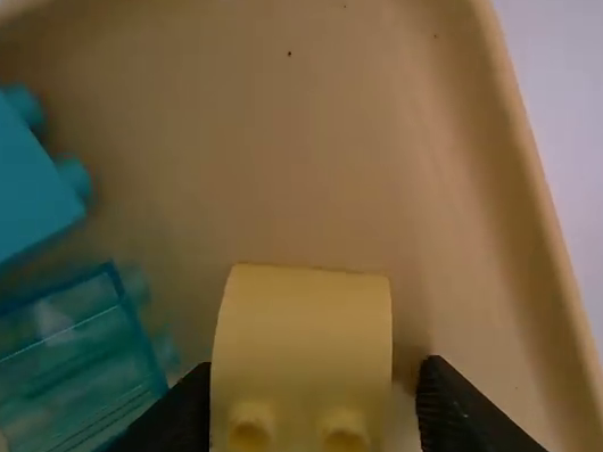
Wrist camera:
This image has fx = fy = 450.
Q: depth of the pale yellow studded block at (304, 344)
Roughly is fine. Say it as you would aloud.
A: Eight centimetres.
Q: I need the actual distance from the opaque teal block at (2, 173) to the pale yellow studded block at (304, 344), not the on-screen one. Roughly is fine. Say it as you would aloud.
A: Six centimetres.
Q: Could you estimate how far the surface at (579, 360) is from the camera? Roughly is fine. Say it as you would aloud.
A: Nine centimetres.
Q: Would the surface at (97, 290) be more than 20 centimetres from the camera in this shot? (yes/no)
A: No.
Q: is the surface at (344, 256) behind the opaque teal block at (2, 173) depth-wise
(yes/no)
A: Yes.
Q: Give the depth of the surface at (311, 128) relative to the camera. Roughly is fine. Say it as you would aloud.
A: Nine centimetres.
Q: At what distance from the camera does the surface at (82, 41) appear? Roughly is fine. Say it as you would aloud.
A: Nine centimetres.
